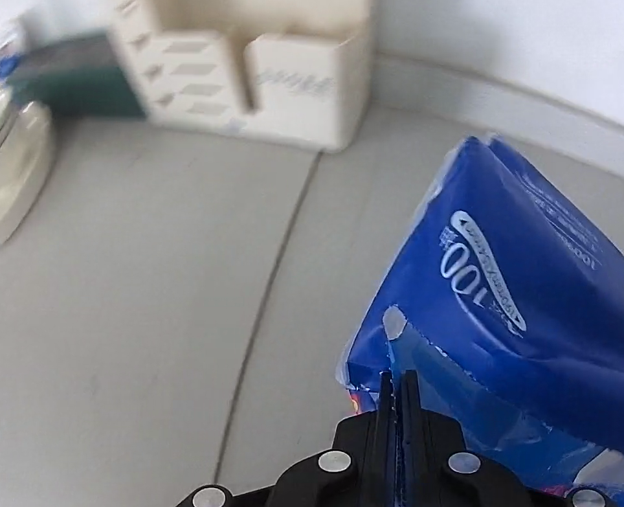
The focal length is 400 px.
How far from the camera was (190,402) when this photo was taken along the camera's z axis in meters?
0.26

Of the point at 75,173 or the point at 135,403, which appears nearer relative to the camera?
the point at 135,403

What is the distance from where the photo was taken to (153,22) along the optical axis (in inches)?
9.68

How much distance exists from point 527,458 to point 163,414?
0.801ft

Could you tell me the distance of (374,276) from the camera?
0.943ft

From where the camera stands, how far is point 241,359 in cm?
27.0

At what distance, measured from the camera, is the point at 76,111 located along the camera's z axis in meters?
0.38

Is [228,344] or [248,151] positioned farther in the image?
[248,151]

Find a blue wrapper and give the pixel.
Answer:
(520, 315)

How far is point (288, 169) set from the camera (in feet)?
1.09

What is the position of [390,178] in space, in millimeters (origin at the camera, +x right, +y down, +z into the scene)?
(64, -63, 322)

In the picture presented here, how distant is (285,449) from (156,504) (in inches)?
4.33

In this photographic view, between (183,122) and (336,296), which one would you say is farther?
(183,122)

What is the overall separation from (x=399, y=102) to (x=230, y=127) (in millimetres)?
158

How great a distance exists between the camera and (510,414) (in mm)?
98

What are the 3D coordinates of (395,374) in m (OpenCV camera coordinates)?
(0.024, 0.035, 0.111)

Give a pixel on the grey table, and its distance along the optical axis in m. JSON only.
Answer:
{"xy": [67, 315], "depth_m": 0.298}

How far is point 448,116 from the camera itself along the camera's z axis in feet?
1.14

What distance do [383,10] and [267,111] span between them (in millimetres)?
127
